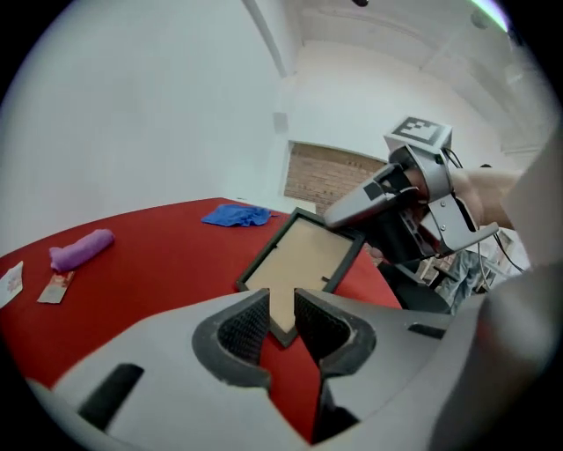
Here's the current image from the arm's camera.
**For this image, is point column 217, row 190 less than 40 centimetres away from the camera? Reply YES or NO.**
NO.

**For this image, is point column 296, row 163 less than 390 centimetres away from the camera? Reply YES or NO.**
YES.

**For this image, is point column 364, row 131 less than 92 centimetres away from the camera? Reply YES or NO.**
NO.

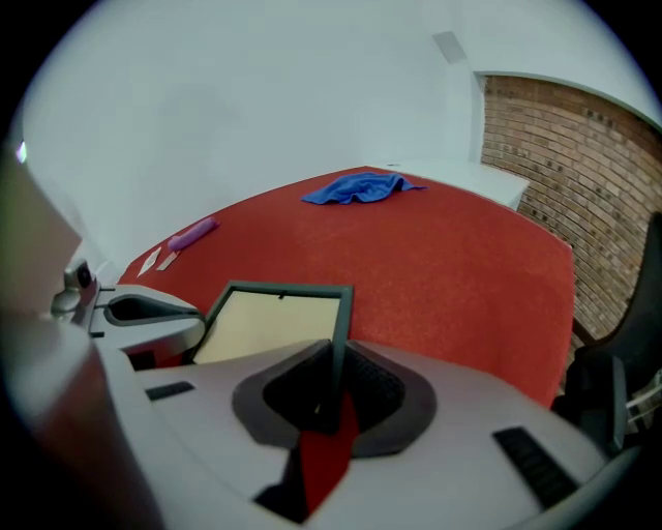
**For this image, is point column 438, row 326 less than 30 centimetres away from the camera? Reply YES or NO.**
YES.

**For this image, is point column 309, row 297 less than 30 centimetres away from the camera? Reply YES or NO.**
YES.

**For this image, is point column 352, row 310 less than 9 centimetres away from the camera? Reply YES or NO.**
NO.

